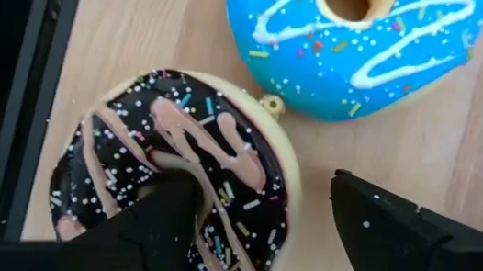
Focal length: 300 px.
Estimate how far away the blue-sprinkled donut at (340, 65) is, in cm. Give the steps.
True size ≈ 7.0 cm
Edge pixels: (236, 42), (474, 42)
Apparent size = 474 - 236 = 238 px
Distance from the camera = focal length × true size / apparent size = 300 × 7.0 / 238 = 8.8 cm
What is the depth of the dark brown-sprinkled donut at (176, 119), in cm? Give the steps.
True size ≈ 7.0 cm
Edge pixels: (75, 131), (291, 224)
Apparent size = √((291 - 75)² + (224 - 131)²) = 235 px
Distance from the camera = focal length × true size / apparent size = 300 × 7.0 / 235 = 8.9 cm
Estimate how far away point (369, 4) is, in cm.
9.9
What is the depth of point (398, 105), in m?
0.112
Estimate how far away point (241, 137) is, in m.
0.085
